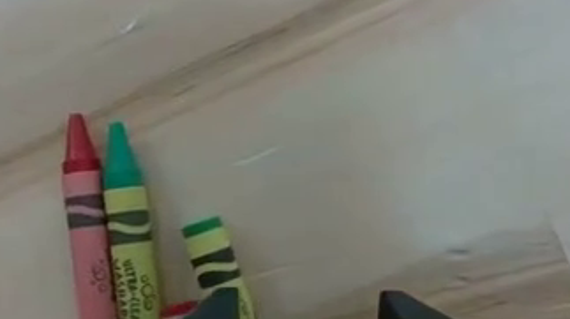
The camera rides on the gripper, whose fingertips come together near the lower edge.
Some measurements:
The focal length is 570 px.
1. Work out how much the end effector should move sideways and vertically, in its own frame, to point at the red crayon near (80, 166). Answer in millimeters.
To center the red crayon near (80, 166) on the tool axis, the gripper moves 47 mm left and 25 mm up.
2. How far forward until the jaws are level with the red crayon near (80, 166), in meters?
Roughly 0.016 m ahead of the tips.
